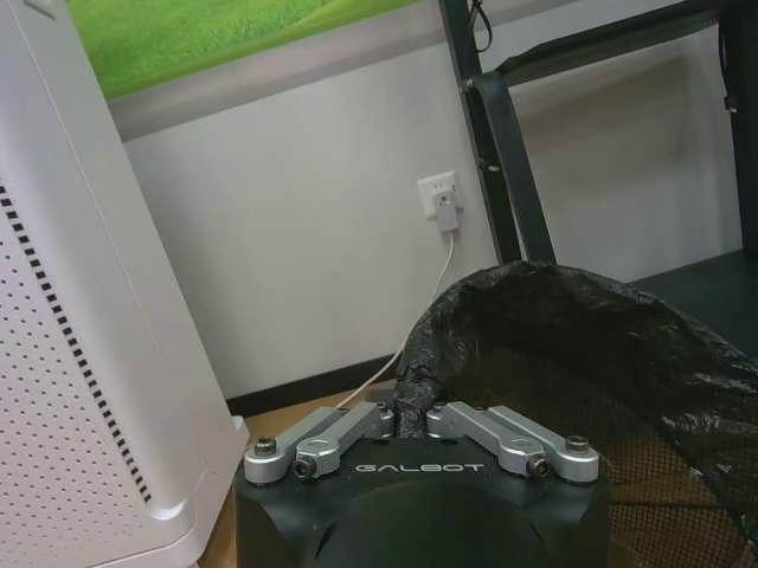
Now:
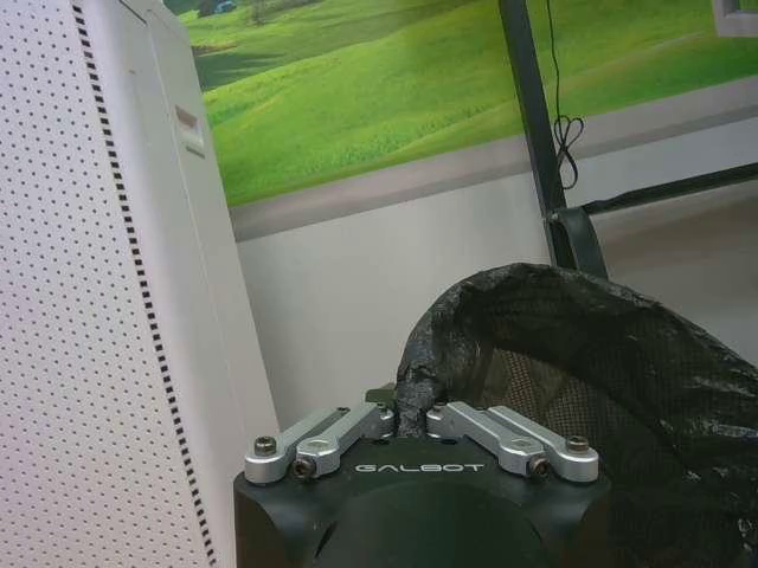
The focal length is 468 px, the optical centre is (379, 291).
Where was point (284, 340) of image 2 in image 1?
[198, 246]
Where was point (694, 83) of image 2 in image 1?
out of view
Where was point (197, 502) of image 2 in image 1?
[101, 405]
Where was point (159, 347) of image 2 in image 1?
[23, 239]
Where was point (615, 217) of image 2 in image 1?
[533, 88]
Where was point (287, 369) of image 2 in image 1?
[205, 277]
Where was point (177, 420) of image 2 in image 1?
[61, 320]
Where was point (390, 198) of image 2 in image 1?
[296, 78]
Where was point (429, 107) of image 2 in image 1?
out of view
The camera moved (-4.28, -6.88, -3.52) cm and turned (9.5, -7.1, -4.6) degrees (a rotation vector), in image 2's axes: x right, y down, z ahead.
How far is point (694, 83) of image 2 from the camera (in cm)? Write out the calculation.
In image 1: out of view, so can't triangulate
Depth ≈ 98.3 cm
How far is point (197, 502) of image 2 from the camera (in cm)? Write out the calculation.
In image 1: (101, 405)
Lens distortion: small
With the camera's turn undone = (101, 405) rotated by (-9.5, 7.1, 4.6) degrees = (152, 460)
Shift in x = 152 - 197 = -45 px
Pixels from centre = 152 - 379 = -227 px
Depth = (focal length · move right - pixels from centre · move ahead) / shift = (468 · (-4.28) - (-227) · (-3.52)) / (-45) = (-2003.04 - 799.04) / (-45) = -2802.08 / (-45) = 62.3 cm
